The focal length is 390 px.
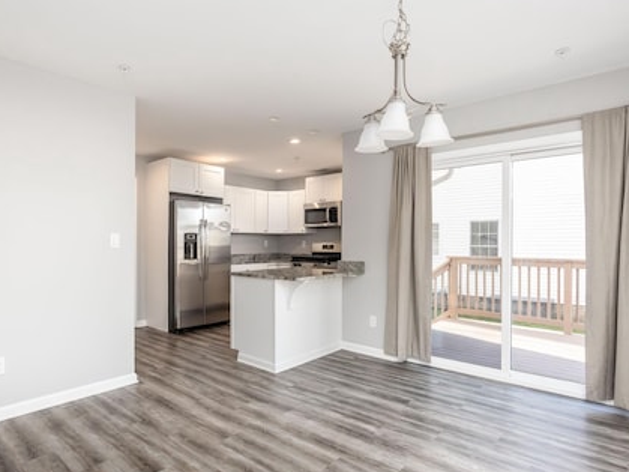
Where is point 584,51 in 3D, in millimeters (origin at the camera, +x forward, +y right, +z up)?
(2815, 1849, 1265)

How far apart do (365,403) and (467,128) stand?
8.70ft

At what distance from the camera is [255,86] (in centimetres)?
329

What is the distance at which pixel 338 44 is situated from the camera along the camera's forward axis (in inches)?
104

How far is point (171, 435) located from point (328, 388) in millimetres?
1385

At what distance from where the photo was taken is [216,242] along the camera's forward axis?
18.9 feet

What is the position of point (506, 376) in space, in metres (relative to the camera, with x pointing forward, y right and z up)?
(3.66, 1.73, -1.28)

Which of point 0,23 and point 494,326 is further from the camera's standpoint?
point 494,326

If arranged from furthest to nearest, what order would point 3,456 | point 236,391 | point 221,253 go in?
point 221,253, point 236,391, point 3,456

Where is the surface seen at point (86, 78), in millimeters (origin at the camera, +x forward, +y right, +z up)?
(3074, -1854, 1269)

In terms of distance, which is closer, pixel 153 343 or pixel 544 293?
pixel 544 293

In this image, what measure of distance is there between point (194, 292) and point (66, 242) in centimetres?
256

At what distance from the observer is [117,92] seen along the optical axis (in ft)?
11.0

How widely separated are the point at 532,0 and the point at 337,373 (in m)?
3.23

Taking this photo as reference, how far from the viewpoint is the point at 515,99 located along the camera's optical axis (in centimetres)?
355

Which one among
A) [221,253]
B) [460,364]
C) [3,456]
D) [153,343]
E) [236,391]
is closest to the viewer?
[3,456]

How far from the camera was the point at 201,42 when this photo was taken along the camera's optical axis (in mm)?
2573

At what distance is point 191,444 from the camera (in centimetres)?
241

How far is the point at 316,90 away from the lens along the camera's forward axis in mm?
3427

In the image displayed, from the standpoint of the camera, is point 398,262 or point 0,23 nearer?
point 0,23

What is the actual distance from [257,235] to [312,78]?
462 cm

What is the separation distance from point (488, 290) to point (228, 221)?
147 inches

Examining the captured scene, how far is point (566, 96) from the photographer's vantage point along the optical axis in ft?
10.9
